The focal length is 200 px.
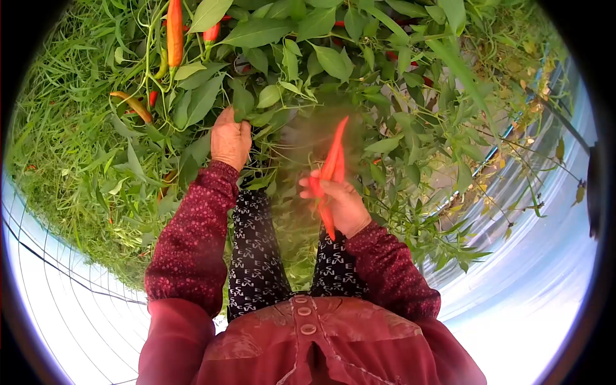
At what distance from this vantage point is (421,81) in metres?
0.282

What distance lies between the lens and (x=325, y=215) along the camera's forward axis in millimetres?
365

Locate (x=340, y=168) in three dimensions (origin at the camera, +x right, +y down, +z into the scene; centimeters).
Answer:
(6.5, -3.9, 32.9)

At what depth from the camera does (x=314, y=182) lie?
346 millimetres

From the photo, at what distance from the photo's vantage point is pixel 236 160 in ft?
0.990

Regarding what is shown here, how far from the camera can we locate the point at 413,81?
28.1 cm

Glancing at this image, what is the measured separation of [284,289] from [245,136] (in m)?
0.375

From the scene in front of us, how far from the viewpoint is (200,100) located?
0.223 m

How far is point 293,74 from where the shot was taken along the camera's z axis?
0.238 metres

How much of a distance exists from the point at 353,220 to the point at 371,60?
0.917ft

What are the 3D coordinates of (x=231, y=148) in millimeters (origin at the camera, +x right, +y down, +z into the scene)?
(-111, -66, 288)

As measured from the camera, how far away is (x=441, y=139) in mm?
332

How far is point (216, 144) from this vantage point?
293 mm

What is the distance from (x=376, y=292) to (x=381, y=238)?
0.334 ft

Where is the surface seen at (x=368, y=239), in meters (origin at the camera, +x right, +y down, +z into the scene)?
(0.109, 0.080, 0.305)
